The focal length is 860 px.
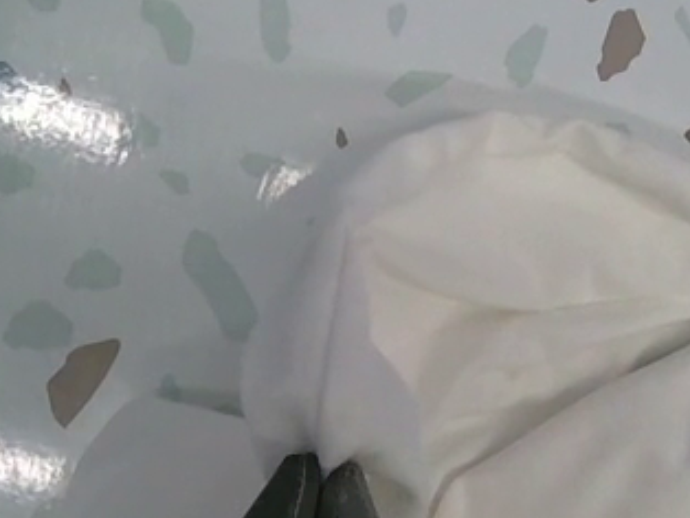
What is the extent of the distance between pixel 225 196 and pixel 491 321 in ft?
0.262

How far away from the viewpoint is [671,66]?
0.816ft

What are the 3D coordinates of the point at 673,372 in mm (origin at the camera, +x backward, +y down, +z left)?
(-239, 32, -93)

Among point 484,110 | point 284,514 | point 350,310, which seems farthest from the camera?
point 484,110

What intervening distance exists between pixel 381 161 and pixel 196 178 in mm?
49

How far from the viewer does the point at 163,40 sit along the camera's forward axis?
0.228m

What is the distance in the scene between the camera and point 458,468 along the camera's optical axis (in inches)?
9.23

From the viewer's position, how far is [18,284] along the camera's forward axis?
227 millimetres

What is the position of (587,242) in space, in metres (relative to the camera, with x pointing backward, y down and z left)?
(-0.237, -0.004, -0.067)

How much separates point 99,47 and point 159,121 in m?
0.023

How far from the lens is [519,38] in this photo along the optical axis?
0.793 ft

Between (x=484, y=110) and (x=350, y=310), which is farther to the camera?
(x=484, y=110)

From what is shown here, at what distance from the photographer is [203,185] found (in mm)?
232

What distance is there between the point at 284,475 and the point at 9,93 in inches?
5.62

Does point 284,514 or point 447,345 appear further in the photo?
point 447,345

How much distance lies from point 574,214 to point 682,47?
0.198ft

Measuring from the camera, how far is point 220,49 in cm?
23.0

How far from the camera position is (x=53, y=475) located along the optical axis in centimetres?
23.1

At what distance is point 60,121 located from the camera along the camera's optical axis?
226 mm

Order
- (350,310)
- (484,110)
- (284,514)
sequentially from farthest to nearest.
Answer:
(484,110), (350,310), (284,514)

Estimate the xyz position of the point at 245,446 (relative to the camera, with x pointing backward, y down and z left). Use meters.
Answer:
(-0.232, 0.052, 0.027)

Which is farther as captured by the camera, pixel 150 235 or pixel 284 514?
pixel 150 235

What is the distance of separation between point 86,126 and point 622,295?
15.2 centimetres
